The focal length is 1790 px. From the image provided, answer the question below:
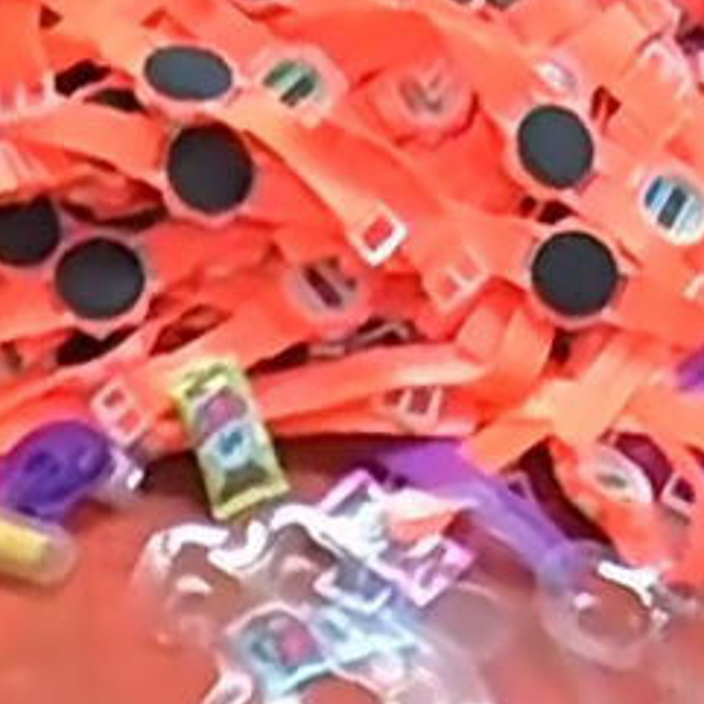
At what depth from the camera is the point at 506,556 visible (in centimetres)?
60.2

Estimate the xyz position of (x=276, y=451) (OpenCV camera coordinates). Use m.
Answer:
(-0.027, 0.035, 0.639)

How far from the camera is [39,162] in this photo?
0.616 m

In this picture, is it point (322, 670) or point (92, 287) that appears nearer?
point (322, 670)

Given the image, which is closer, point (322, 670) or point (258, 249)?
point (322, 670)

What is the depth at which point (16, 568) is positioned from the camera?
0.589m

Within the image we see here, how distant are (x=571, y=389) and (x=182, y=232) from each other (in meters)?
0.150

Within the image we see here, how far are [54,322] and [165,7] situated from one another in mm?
126

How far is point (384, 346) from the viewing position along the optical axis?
2.136 feet

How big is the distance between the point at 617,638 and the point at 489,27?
0.751 ft

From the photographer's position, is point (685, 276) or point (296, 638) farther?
point (685, 276)

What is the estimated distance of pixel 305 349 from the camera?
0.642m

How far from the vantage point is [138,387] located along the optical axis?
0.625 m

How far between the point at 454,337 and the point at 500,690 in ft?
0.462

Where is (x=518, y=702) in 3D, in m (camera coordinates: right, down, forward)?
(0.051, 0.107, 0.554)

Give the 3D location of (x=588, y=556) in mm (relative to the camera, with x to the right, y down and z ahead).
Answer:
(78, 67, 594)

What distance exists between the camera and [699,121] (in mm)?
716

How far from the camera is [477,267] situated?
0.640 meters

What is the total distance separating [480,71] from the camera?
643 millimetres

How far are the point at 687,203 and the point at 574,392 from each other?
0.089 meters

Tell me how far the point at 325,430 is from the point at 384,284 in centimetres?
5.6
